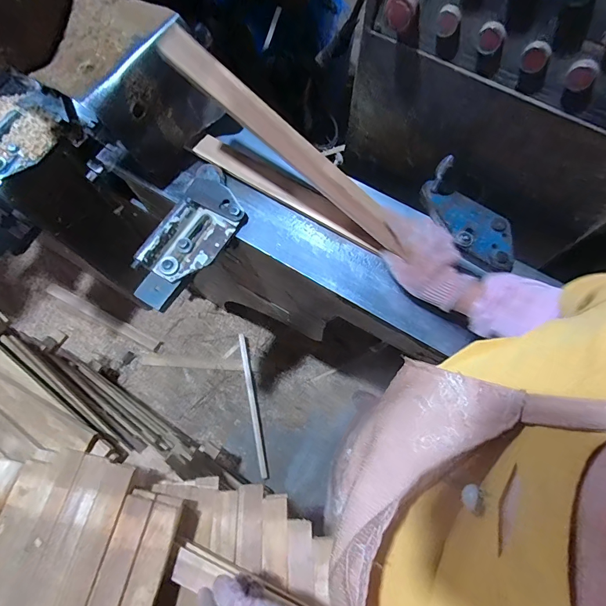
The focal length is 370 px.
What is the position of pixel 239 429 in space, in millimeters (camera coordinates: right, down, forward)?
(-223, 444, 1305)

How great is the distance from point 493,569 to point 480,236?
516 millimetres

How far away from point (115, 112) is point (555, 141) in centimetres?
62.4

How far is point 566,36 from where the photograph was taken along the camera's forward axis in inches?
15.90

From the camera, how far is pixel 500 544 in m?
0.195

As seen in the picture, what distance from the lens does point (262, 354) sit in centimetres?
137.1

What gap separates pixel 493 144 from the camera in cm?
55.4

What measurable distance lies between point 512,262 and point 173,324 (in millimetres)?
1152

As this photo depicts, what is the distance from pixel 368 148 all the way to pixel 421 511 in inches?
24.56

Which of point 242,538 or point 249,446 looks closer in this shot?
point 242,538

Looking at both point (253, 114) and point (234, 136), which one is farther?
point (234, 136)

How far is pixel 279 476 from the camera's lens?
122.8 cm

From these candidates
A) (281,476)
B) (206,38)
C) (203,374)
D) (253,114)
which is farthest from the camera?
(203,374)

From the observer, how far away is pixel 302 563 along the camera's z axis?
0.587 meters

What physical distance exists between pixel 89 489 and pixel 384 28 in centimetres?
77.3

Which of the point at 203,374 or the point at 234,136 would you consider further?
the point at 203,374

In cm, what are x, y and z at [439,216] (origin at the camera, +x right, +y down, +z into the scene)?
(22.8, -14.5, 61.9)

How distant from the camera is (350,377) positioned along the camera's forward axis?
1.337 m

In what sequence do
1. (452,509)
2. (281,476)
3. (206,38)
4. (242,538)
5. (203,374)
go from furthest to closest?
(203,374)
(281,476)
(206,38)
(242,538)
(452,509)

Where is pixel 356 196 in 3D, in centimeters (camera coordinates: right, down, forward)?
(8.1, -16.2, 56.4)

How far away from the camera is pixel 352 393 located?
1324 mm

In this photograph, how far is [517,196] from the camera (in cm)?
60.2

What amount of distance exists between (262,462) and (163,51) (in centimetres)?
115.6
